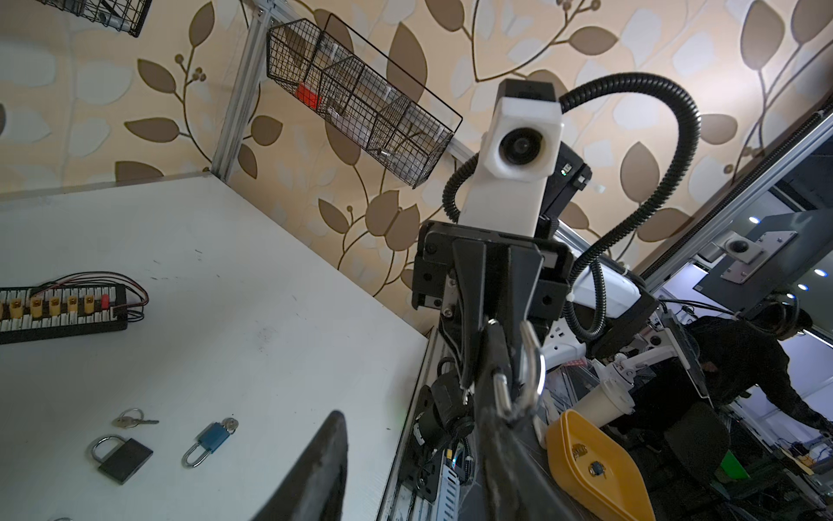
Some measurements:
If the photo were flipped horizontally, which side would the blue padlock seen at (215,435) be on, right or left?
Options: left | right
right
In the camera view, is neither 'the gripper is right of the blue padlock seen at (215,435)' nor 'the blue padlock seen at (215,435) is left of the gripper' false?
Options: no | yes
yes
